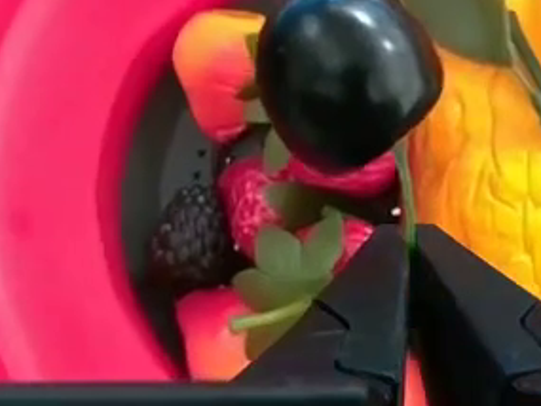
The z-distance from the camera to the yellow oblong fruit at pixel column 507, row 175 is 12.9 centimeters.
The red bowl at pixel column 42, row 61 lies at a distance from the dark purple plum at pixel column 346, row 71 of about 8.5 centimeters.
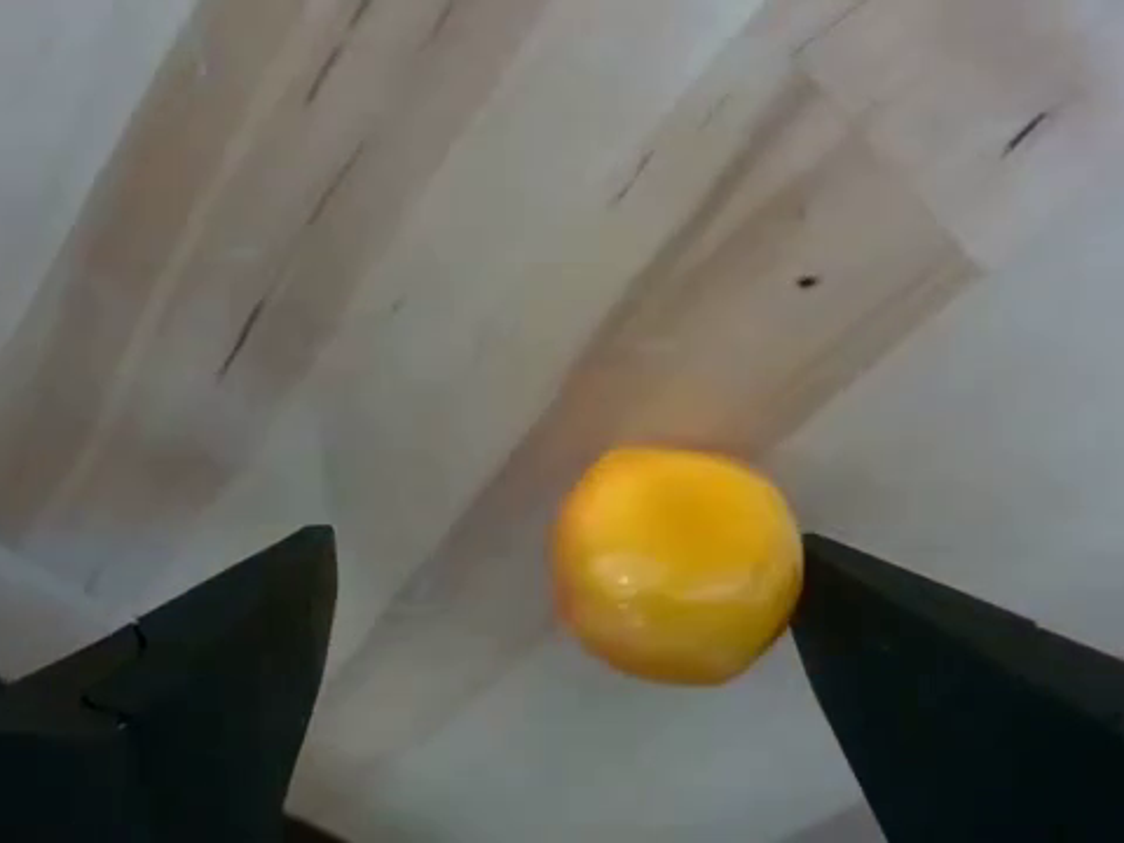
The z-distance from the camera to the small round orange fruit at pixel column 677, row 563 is 9.0 centimeters.
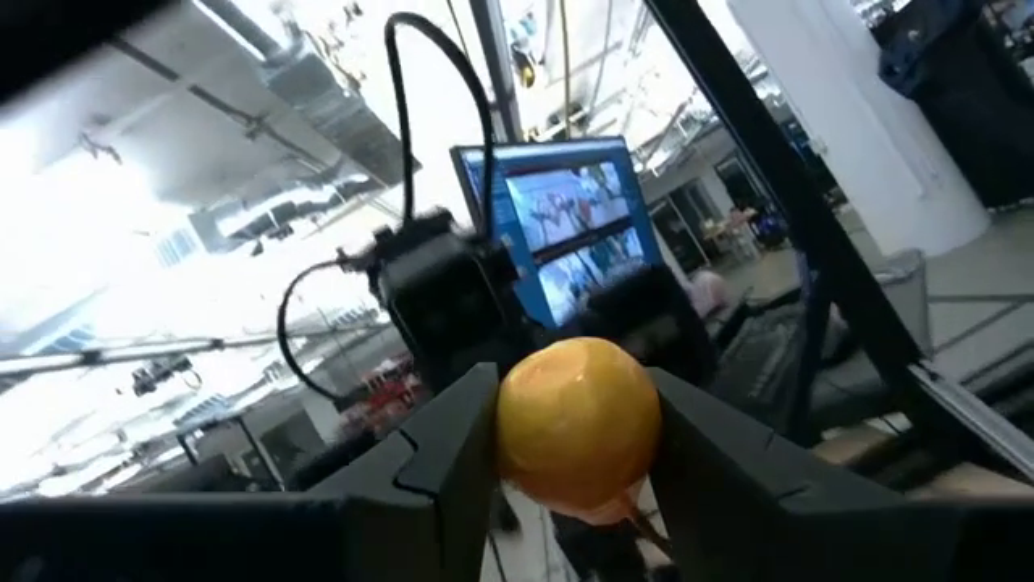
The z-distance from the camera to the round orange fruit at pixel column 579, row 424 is 8.5 centimeters.
